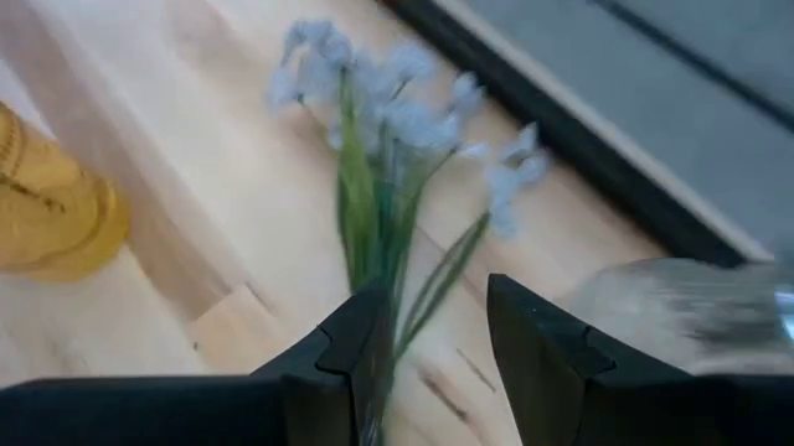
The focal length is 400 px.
Prompt: What's the lateral misalignment of the loose white spray near (385, 136) relative to the jaws?
Response: Left by 2.1 cm.

Prompt: I'm the arm. In my wrist camera, how far is the loose white spray near (385, 136) above or below where I'm pointing?
Response: Up by 2.4 cm.

Prompt: Tell me how much farther the gripper must advance to line up with the loose white spray near (385, 136).
Response: 13.0 cm.

